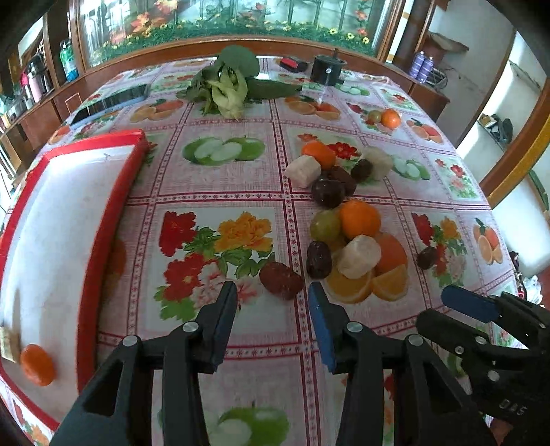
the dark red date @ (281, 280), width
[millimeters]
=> 28mm
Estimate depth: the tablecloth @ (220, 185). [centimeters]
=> 18.2cm
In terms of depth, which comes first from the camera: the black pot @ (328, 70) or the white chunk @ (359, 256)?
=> the white chunk
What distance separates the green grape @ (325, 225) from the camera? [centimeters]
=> 15.1cm
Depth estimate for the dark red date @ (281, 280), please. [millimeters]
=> 132mm
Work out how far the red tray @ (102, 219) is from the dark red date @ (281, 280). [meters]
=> 0.136m
